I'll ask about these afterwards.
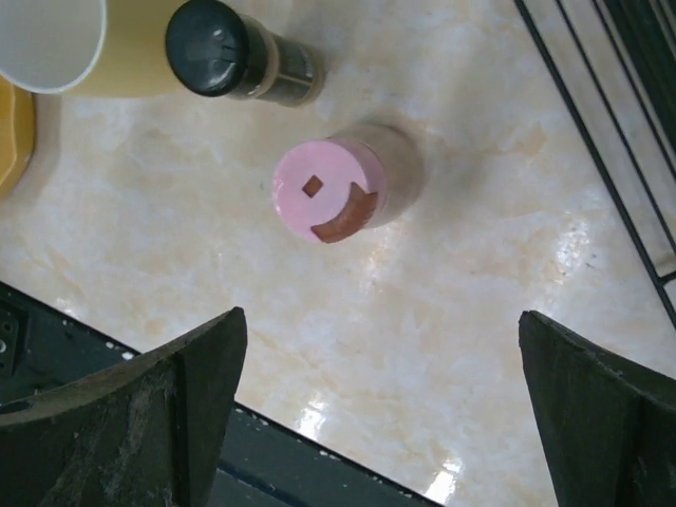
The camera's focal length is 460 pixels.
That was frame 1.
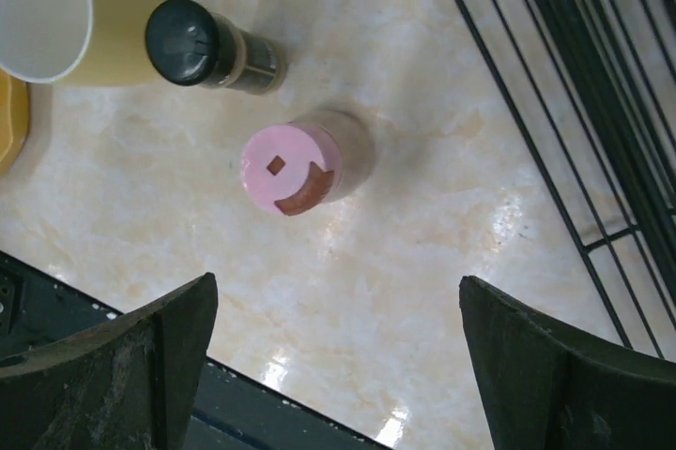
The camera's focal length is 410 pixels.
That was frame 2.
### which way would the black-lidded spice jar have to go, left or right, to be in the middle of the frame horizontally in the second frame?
Right

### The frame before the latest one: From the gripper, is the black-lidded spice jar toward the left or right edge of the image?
Left

